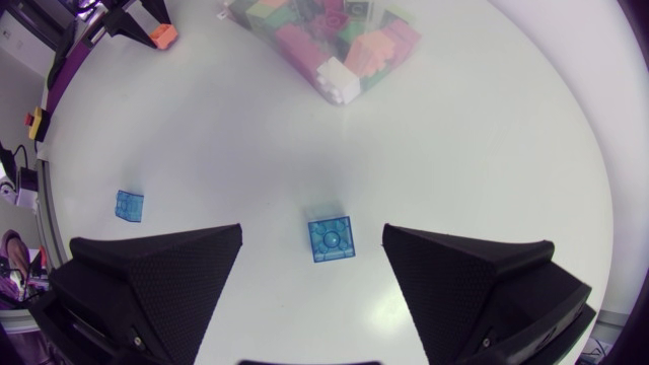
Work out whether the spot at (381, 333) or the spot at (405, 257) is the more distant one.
the spot at (381, 333)

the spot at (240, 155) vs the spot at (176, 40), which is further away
the spot at (176, 40)

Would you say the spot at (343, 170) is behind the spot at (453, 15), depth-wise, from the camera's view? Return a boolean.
false

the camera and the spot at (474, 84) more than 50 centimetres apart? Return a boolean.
false

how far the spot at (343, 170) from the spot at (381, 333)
15.6 centimetres

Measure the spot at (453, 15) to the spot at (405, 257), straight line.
33.6 centimetres

